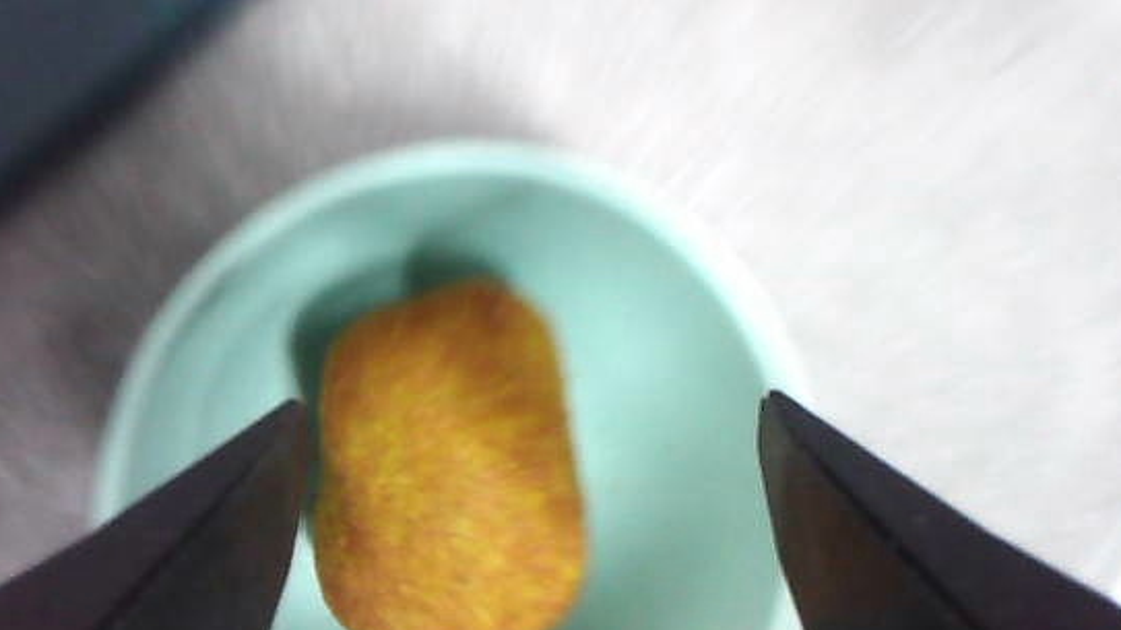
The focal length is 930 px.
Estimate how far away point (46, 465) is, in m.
0.189
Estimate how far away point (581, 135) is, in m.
0.223
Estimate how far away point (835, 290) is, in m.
0.232
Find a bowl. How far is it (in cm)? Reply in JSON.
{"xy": [680, 321], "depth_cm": 18.7}
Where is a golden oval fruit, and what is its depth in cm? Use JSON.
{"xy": [451, 465], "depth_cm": 16.2}
